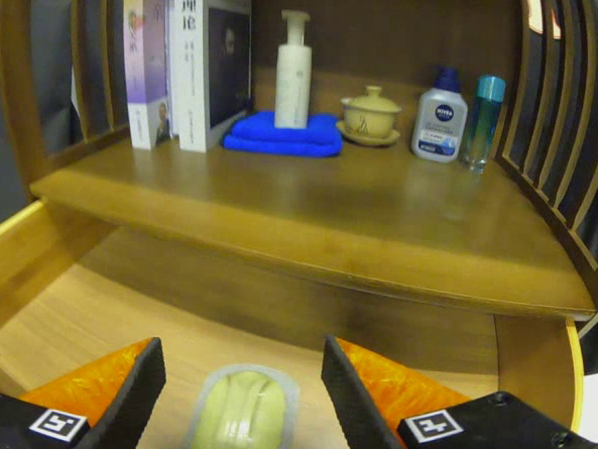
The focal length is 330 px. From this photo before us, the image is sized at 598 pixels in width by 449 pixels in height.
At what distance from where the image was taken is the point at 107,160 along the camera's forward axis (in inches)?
12.92

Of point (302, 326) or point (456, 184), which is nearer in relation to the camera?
point (302, 326)

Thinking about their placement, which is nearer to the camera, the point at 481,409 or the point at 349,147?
the point at 481,409

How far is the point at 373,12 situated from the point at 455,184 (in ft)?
1.000

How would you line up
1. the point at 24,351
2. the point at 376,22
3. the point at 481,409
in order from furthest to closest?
the point at 376,22, the point at 24,351, the point at 481,409

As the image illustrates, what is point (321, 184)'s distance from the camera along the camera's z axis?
311 mm

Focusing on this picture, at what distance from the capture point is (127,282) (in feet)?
1.023

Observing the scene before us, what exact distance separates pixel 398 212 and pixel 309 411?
19.9 centimetres

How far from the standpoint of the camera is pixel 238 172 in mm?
320

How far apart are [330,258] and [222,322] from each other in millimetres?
138

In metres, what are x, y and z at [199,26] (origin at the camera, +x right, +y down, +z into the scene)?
(-0.096, -0.235, 0.272)

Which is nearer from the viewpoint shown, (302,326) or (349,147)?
(302,326)

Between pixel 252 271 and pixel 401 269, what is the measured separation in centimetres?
18.0

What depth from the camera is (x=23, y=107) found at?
22.0 cm

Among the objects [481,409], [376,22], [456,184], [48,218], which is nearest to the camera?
[481,409]

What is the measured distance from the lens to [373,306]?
12.36 inches

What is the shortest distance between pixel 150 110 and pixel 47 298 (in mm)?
276

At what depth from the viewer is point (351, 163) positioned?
1.184 ft

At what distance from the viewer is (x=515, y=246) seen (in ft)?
0.784

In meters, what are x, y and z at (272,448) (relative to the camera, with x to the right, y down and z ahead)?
(-0.011, 0.177, 0.177)

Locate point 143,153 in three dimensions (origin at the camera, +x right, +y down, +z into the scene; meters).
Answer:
(-0.182, -0.096, 0.351)

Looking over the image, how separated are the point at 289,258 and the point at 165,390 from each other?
6.36 inches

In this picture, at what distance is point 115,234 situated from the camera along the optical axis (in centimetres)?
37.4
